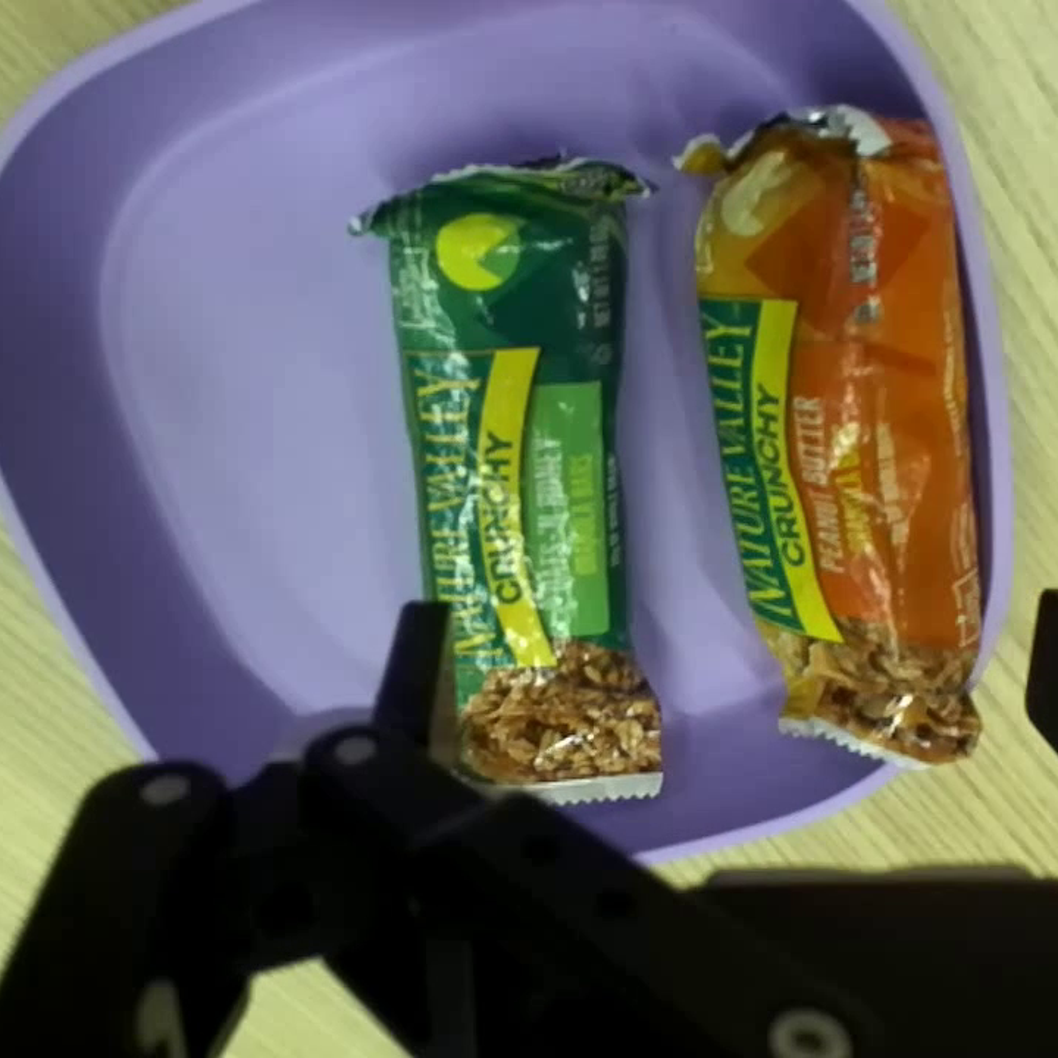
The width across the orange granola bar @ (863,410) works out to 43 mm.
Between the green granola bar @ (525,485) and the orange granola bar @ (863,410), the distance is 62 mm.
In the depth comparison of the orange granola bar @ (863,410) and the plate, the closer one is the orange granola bar.
